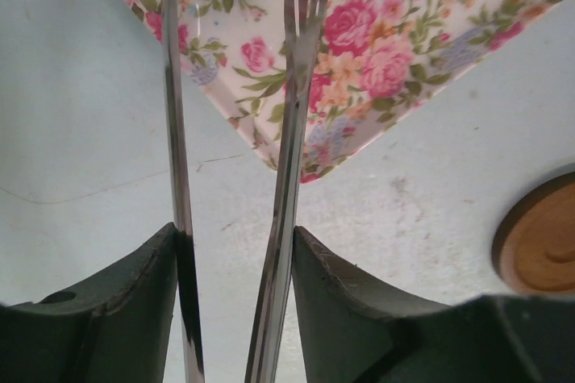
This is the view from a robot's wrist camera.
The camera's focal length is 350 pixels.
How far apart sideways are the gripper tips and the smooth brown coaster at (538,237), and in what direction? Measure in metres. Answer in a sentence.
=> Laterally, the smooth brown coaster at (538,237) lies away from the gripper tips by 0.222 metres to the right.
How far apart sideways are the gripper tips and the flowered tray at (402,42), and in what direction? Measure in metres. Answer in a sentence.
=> Laterally, the flowered tray at (402,42) lies away from the gripper tips by 0.095 metres to the right.
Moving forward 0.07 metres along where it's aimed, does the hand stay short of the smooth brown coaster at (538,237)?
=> no
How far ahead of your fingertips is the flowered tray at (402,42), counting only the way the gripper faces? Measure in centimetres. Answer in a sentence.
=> The along-axis distance from the fingertips to the flowered tray at (402,42) works out to 11.0 centimetres.
